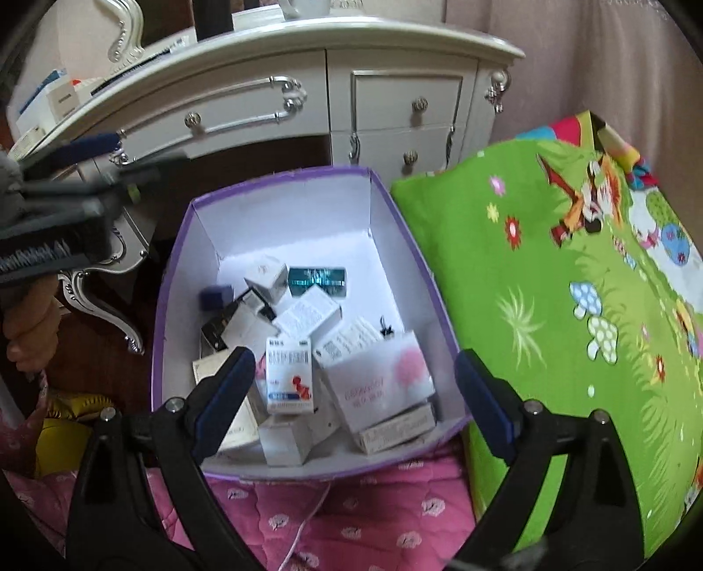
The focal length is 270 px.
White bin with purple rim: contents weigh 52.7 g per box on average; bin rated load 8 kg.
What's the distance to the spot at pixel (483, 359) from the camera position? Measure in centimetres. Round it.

about 18 centimetres

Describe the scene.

A white bin with a purple rim sits on pink patterned fabric and holds a jumble of small, mostly white boxes. Behind it is an ornate white dresser with drawers, and to the right is bright green fabric printed with cartoon pictures. Dark gripper jaws reach in from the bottom, and part of another device and a hand show at the left.

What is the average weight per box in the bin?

The boxes in the bin weigh 52.7 g each on average.

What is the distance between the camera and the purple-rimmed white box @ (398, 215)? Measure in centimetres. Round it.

about 26 centimetres

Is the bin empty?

No, it has a number of small boxes in it.

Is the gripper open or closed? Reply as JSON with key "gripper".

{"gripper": "open"}

